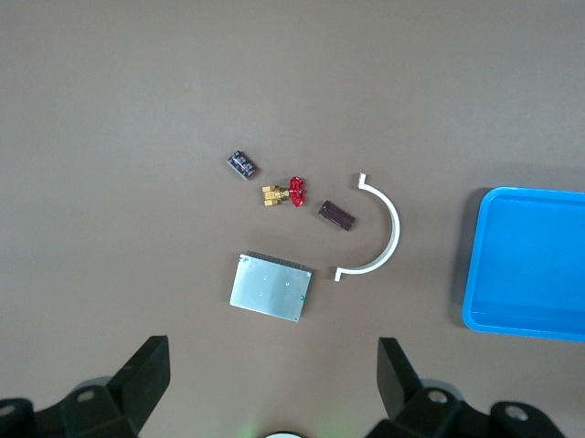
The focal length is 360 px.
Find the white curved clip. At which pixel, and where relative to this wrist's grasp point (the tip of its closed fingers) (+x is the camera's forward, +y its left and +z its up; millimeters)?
(397, 226), offset (454, -188, 55)

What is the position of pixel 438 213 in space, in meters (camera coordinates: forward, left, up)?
(0.634, -0.256, 0.016)

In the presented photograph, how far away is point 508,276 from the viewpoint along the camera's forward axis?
64.3 centimetres

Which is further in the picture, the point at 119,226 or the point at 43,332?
the point at 43,332

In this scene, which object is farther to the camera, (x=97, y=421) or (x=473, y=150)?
(x=473, y=150)

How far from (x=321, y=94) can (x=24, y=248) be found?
642 millimetres

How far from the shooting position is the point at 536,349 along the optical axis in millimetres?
665

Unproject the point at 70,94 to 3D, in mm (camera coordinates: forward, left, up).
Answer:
(635, 406, 233)

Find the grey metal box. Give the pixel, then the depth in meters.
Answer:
(270, 288), 0.635 meters

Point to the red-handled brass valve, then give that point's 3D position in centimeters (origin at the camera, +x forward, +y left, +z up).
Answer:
(284, 192), at (61.8, 1.9, 5.2)

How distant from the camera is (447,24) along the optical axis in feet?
1.91

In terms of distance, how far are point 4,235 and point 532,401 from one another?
1079 mm

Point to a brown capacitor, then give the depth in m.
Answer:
[336,214], 0.620 m

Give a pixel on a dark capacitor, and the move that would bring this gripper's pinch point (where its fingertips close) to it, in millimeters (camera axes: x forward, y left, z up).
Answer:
[240,165], offset (450, 84, 162)

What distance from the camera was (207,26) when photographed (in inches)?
23.75

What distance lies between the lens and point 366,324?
67.6 centimetres

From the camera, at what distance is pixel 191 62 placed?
61.5 cm

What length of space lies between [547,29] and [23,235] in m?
1.01

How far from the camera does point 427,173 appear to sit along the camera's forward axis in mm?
624

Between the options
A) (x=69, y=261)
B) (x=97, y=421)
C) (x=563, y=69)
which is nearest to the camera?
(x=97, y=421)

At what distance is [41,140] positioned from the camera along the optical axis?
0.65 meters

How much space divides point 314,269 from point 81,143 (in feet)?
1.61
